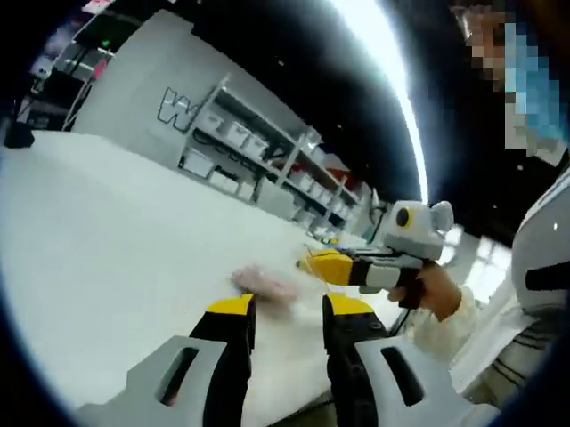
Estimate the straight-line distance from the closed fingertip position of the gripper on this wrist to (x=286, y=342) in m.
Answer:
0.060

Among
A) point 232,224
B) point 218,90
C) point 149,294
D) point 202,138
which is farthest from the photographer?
point 202,138

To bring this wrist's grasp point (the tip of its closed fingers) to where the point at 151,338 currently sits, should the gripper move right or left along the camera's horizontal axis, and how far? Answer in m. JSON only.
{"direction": "left", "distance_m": 0.077}

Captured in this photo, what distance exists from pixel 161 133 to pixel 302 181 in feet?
8.411

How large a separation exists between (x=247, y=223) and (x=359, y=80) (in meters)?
2.697

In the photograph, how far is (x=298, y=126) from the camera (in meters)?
3.676

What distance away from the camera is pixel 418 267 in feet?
0.529

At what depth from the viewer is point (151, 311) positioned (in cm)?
9.0

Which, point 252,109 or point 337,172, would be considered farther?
point 337,172

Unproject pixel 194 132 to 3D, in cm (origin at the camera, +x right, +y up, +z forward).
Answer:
(-138.8, 120.5, 238.3)

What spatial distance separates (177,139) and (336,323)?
165.7 cm

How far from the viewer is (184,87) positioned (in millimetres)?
1990

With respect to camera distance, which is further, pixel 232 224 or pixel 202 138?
pixel 202 138

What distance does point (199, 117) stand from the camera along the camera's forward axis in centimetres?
178.9

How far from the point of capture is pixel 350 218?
193.99 inches

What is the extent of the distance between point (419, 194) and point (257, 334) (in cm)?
559.3

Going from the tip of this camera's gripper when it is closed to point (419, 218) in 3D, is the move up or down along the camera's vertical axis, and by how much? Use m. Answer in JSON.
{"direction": "up", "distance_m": 0.046}

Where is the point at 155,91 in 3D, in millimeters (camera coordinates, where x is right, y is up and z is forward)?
(-1844, 1709, 1715)

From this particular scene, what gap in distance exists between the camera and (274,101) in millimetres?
3087

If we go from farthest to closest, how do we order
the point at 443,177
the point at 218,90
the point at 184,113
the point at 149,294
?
the point at 443,177, the point at 184,113, the point at 218,90, the point at 149,294

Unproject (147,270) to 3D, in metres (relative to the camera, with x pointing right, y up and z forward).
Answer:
(-0.122, -0.049, 0.126)

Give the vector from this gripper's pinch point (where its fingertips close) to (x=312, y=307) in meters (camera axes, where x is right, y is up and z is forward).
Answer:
(0.034, -0.072, 0.103)

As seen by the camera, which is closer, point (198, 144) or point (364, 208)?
point (198, 144)

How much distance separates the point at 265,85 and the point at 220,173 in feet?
5.887

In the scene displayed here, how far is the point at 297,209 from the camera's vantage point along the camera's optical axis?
414.1 centimetres

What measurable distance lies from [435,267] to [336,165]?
506.3 cm

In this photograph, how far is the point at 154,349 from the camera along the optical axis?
0.064 m
